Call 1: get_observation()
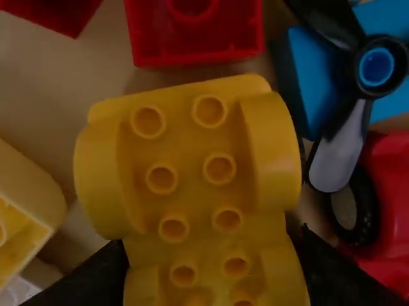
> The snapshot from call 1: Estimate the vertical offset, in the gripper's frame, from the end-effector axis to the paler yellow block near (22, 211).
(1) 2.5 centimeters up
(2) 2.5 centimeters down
1
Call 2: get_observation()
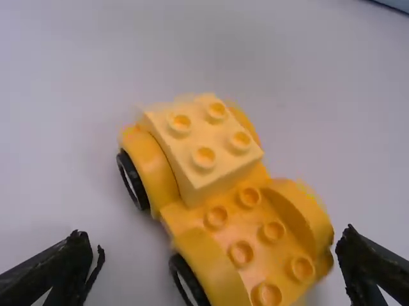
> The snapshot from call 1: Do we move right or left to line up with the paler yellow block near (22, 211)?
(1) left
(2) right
1
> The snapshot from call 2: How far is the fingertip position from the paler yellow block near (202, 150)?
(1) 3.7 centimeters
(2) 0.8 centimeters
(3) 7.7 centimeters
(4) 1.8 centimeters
1
